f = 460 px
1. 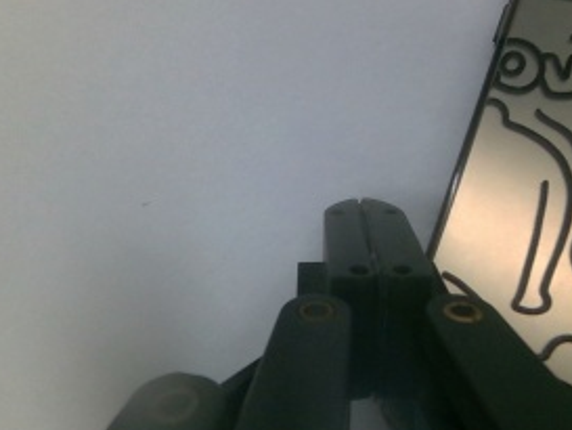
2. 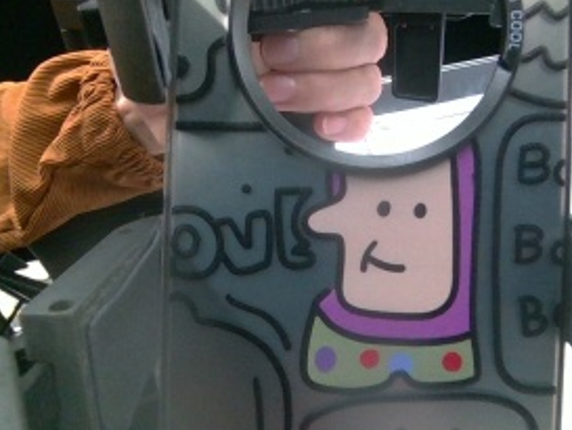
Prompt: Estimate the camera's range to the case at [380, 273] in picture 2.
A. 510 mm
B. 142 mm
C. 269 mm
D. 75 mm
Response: D

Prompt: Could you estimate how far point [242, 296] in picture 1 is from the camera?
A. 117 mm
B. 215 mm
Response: A

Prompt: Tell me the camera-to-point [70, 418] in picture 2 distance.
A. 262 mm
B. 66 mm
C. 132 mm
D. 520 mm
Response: B

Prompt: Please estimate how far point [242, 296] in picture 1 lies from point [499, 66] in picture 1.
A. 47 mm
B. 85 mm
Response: B

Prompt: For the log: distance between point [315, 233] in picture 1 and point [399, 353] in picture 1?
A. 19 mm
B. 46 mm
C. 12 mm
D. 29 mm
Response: B

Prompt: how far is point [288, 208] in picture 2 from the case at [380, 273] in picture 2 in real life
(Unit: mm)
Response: 19 mm

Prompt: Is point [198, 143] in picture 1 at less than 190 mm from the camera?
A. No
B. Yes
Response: B

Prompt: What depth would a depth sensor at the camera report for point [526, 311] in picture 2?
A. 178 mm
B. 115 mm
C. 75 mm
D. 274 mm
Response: C

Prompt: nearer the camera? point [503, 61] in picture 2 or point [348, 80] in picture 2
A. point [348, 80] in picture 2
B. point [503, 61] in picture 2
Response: B

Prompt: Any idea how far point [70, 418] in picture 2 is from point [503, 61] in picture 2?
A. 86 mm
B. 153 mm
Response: A

